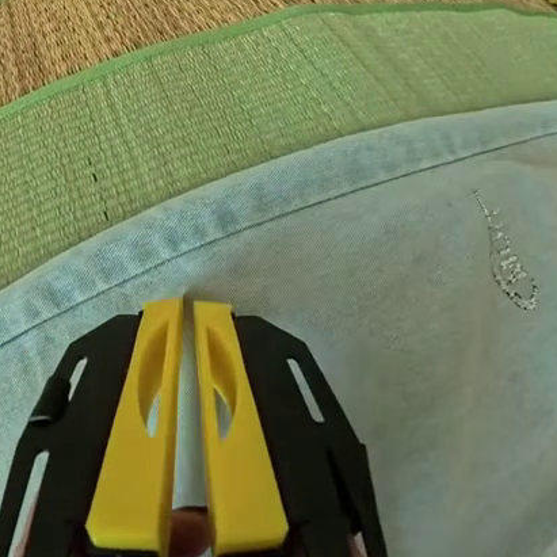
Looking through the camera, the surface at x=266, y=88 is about 26.1 centimeters away.
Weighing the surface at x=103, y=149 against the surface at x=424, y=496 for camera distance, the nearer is the surface at x=424, y=496.
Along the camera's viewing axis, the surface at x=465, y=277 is 22.0 centimeters out.
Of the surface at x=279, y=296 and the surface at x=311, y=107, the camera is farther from the surface at x=311, y=107.
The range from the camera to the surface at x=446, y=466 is 18.0 centimeters.
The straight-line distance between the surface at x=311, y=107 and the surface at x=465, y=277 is 14.9 centimeters.
